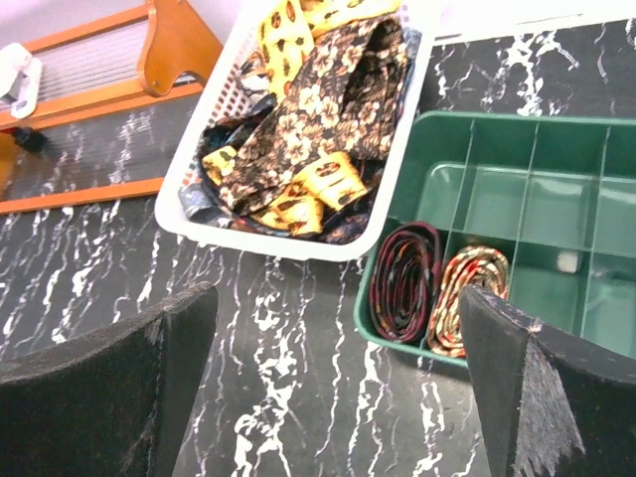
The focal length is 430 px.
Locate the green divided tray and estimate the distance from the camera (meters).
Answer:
(572,124), 0.362 meters

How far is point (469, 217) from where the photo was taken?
44.9 cm

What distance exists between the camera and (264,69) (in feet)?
1.773

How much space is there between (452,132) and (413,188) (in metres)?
0.070

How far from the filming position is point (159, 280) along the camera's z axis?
1.930ft

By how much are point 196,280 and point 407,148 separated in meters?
0.315

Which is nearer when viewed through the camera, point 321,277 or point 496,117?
point 496,117

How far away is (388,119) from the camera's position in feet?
1.340

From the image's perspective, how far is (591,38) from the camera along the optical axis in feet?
1.555

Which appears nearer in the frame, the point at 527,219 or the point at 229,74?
the point at 527,219

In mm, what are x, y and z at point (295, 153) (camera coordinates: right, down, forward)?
(-23, -92, 472)

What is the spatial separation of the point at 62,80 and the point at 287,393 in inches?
18.81

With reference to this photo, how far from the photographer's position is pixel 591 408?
63 mm

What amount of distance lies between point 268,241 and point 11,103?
1.333 ft

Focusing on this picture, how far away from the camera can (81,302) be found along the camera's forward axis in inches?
24.68

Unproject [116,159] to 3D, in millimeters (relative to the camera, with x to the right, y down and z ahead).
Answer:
(-319, -126, 719)

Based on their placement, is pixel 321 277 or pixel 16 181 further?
pixel 16 181

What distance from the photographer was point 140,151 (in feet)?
2.309
